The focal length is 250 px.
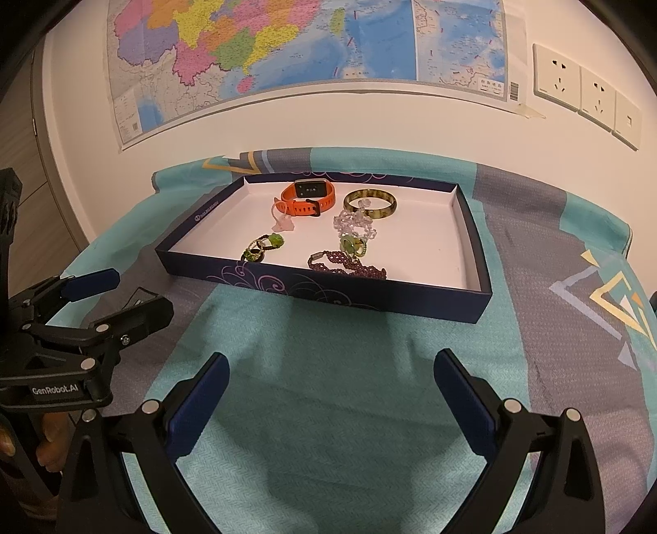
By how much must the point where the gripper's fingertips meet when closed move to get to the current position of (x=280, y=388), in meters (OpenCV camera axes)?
(-0.031, 0.026, 0.011)

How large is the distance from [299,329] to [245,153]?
0.38 meters

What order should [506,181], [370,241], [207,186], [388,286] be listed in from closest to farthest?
[388,286]
[370,241]
[506,181]
[207,186]

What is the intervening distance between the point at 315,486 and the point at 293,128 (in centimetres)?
44.4

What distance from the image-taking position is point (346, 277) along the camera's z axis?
0.16 meters

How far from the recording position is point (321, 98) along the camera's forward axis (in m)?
0.31

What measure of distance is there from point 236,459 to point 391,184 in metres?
0.31

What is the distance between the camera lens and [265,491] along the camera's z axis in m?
0.09

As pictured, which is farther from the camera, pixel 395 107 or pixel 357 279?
pixel 395 107

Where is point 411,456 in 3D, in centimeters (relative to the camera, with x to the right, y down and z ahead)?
(4.2, 9.0, 10.3)

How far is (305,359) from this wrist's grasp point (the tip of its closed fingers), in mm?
32

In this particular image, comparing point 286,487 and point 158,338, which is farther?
point 158,338

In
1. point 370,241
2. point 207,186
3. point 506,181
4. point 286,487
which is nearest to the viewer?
point 286,487

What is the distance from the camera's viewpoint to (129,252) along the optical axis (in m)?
0.28

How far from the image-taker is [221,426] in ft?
0.40

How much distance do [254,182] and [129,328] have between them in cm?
29.9

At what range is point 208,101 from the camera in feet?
1.13

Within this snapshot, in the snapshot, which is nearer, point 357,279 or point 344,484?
point 344,484

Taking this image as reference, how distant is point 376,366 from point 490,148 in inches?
13.74

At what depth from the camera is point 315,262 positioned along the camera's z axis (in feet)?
0.71

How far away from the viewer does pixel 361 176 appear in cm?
29.2

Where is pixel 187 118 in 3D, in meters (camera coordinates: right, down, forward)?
(-0.298, -0.346, 0.379)

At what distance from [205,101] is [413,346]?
0.53m

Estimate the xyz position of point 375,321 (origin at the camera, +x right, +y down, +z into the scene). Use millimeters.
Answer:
(32, 26, 170)

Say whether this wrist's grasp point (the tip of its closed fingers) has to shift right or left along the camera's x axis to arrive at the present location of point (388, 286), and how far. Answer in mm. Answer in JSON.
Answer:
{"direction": "right", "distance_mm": 36}

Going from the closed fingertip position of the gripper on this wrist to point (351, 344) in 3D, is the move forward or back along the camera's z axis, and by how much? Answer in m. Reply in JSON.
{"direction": "forward", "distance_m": 0.030}

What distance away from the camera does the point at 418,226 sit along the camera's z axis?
0.25m
